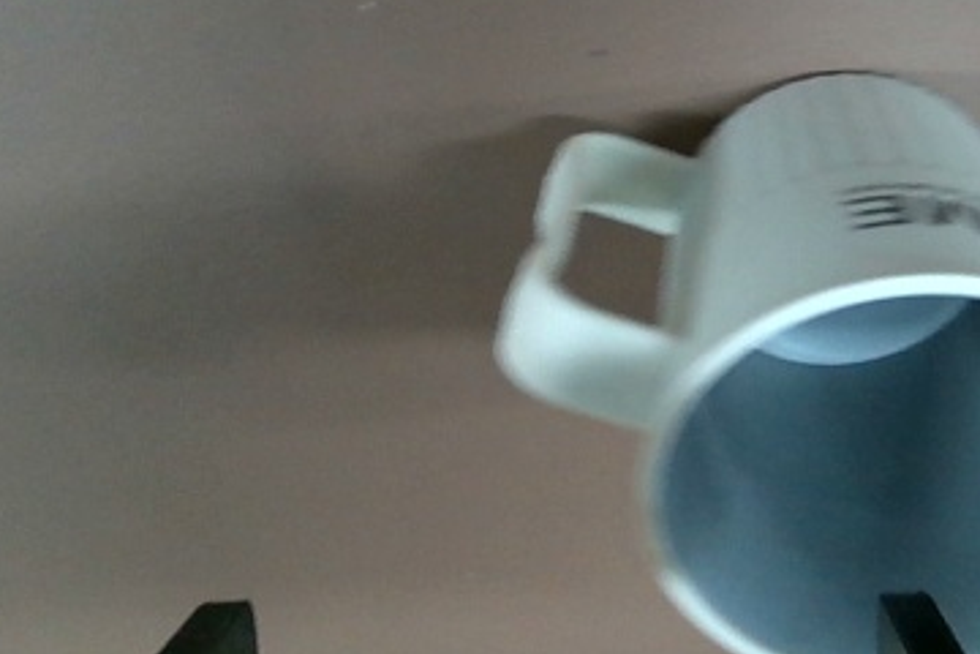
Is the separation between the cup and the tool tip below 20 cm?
Yes.
